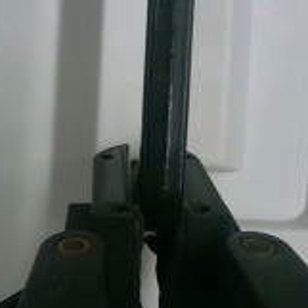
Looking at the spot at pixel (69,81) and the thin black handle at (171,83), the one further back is the spot at pixel (69,81).
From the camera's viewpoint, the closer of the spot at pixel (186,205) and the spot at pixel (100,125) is the spot at pixel (186,205).
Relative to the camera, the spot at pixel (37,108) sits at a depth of 13.9 cm.
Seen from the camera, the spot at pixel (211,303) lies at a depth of 8.3 cm.
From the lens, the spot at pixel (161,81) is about 8.5 cm away.
